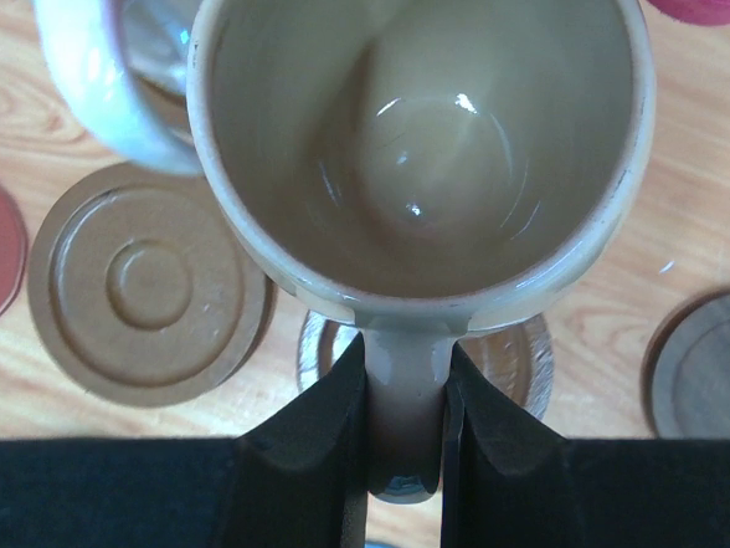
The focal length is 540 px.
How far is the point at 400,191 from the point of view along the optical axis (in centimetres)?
15.1

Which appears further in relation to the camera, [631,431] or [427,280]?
[631,431]

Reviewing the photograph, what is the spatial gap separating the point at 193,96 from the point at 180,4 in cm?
10.0

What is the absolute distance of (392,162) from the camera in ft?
0.494

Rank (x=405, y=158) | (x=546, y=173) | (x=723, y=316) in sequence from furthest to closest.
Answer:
(x=723, y=316)
(x=405, y=158)
(x=546, y=173)

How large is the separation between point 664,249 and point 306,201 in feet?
0.554

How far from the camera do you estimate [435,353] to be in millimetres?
106

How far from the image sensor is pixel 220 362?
24.2cm

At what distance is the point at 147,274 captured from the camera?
25.1 cm

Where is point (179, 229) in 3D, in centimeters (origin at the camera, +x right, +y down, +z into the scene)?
(-8.2, -2.0, 24.7)

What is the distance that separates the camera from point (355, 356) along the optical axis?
0.393 feet

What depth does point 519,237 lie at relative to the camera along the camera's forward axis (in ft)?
0.422

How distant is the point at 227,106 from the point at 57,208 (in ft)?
0.601

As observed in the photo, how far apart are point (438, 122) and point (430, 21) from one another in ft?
0.088

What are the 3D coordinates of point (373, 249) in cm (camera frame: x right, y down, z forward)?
(0.3, -0.7, 14.9)

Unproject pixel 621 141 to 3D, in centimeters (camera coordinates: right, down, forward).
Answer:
(4.7, -2.4, 9.5)

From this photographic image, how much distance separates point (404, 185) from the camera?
151 mm

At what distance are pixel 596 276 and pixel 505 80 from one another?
123 mm

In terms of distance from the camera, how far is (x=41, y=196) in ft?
0.869

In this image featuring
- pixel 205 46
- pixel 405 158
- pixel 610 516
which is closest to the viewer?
pixel 610 516

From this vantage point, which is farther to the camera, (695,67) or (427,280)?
(695,67)

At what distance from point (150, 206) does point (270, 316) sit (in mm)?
71

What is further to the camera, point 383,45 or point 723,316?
point 723,316
